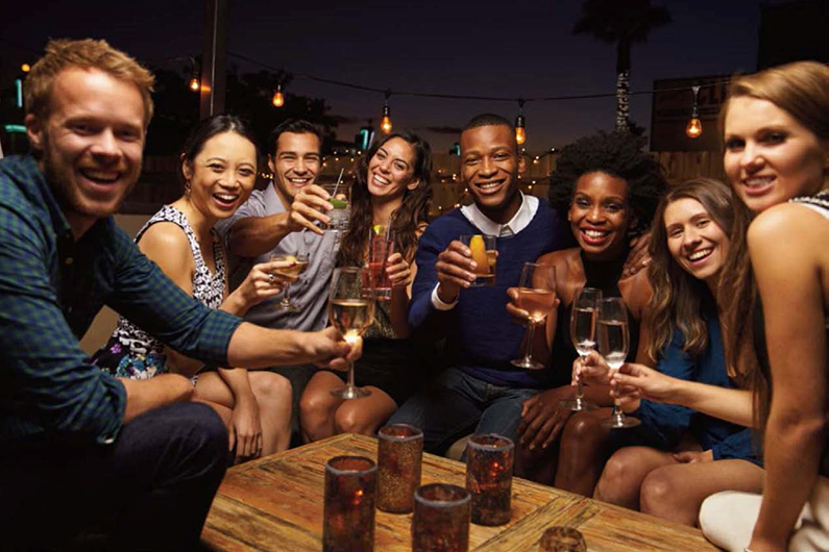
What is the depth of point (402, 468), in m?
1.785
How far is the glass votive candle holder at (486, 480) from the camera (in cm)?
171.3
